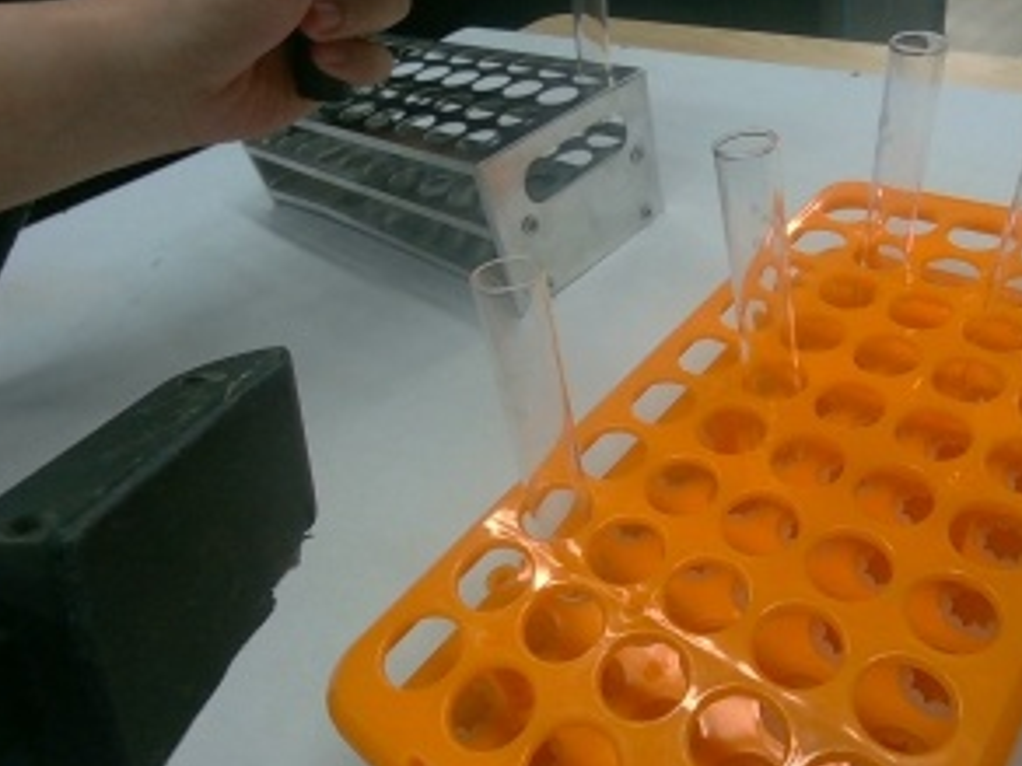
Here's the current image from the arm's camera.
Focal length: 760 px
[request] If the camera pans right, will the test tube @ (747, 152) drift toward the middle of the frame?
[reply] Yes.
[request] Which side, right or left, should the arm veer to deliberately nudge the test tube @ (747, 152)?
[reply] Right.
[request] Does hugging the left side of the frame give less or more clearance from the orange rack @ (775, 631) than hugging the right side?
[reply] More.
